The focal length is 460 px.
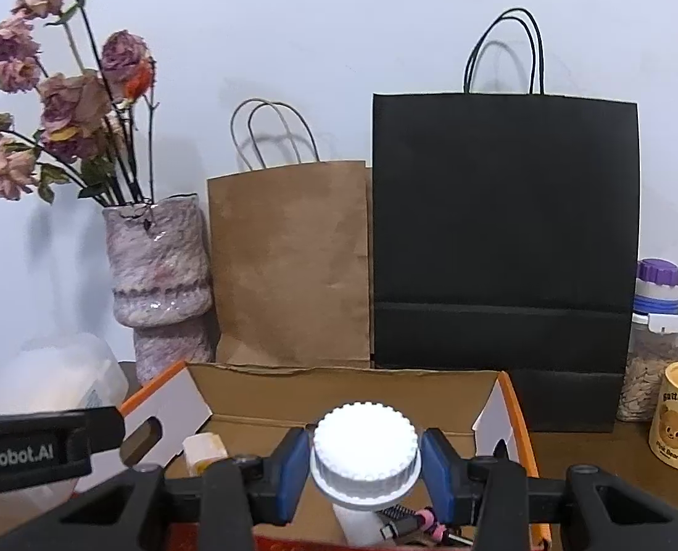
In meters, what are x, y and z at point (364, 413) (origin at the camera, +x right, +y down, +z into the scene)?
(0.008, 0.046, 0.148)

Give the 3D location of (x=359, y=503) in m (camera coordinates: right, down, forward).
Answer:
(0.006, 0.068, 0.125)

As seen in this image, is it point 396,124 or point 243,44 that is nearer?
point 396,124

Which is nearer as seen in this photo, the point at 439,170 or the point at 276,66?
the point at 439,170

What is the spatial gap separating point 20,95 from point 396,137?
2.403 feet

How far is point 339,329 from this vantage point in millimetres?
497

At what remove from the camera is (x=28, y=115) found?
0.661 m

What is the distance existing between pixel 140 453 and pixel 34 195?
0.597 m

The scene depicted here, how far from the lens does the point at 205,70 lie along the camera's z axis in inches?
22.00

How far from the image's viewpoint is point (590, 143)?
0.356 m

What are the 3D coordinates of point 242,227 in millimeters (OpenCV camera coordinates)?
(-114, -57, 535)

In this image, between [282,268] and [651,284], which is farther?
[282,268]

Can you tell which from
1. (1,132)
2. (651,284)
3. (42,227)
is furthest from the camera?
(42,227)

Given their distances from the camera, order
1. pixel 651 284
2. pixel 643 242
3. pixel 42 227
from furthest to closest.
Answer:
pixel 42 227 → pixel 643 242 → pixel 651 284

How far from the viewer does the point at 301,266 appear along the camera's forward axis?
503 millimetres

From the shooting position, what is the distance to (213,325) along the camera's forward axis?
60.1 centimetres

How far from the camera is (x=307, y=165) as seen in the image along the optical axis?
494 mm

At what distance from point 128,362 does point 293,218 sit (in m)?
0.374

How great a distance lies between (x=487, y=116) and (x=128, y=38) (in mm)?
354

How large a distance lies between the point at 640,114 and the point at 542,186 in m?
0.206

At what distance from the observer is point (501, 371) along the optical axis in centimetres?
41.9

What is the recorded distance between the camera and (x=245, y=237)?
0.533m

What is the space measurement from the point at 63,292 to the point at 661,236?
919mm
